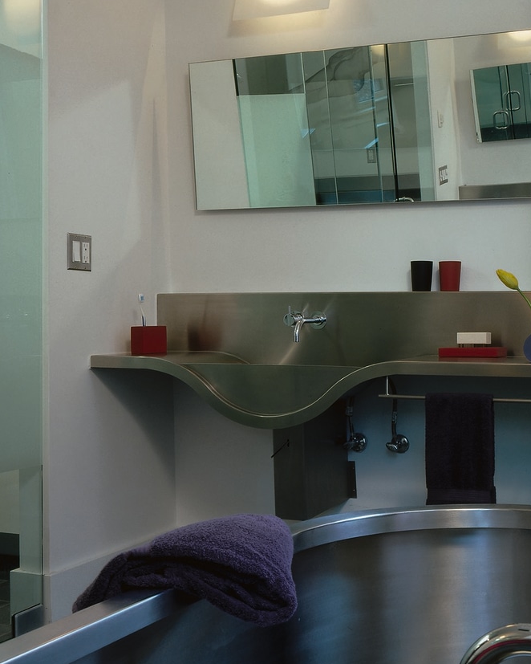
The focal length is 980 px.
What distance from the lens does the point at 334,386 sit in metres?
3.04

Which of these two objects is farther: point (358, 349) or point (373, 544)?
point (358, 349)

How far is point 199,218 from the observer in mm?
3832

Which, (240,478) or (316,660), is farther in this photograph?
(240,478)

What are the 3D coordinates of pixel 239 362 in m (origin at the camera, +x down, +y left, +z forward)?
(0.11, 0.09, 3.59)

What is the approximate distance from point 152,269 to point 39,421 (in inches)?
33.7

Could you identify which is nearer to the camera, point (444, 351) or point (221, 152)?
point (444, 351)

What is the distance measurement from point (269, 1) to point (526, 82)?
40.5 inches

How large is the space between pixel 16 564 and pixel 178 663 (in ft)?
6.56

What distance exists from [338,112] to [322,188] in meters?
0.28

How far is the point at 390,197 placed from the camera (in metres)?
3.44

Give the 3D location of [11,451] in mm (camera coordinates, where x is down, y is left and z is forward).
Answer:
(351, 757, 3066)

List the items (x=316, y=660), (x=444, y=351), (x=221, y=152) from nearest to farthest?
1. (x=316, y=660)
2. (x=444, y=351)
3. (x=221, y=152)

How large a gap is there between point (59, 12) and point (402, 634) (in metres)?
2.35

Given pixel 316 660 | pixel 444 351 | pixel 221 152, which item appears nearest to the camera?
pixel 316 660

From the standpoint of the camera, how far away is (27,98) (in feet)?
10.2

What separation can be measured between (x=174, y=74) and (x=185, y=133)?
0.80 feet

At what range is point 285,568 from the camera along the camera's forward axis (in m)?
1.34

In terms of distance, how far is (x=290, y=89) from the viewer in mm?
3570

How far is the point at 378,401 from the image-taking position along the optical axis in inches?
139

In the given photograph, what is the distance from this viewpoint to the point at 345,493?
3.57 meters

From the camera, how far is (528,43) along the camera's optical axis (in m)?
3.20

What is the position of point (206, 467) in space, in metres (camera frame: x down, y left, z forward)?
(0.51, 0.22, 3.88)
